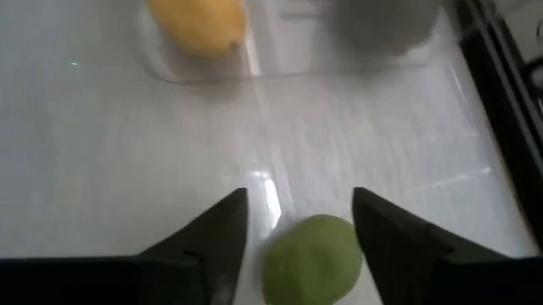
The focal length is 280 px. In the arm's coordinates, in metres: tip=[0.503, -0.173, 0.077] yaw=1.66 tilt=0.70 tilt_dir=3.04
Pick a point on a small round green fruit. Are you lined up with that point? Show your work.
Small round green fruit: at (313, 257)
Where the gripper would land if it went straight down: (274, 218)
Error right in the image ≈ 0.013 m
Error up in the image ≈ -0.022 m
Image right, in the arm's axes = (cos(yaw), sin(yaw)) = (cos(1.66), sin(1.66)) = (-0.089, 0.996)
Image up, in the arm's axes = (-sin(yaw), cos(yaw)) = (-0.996, -0.089)
Move = error right * image right + error up * image up = 0.013 * (-0.089, 0.996) + (-0.022) * (-0.996, -0.089) = (0.021, 0.015) m
Target = tip + move = (0.503, -0.173) + (0.021, 0.015) = (0.524, -0.158) m
Distance to move = sqrt(0.021^2 + 0.015^2) = 0.026 m
Lined up (within 0.02 m)? 0.026 >= 0.02, so no
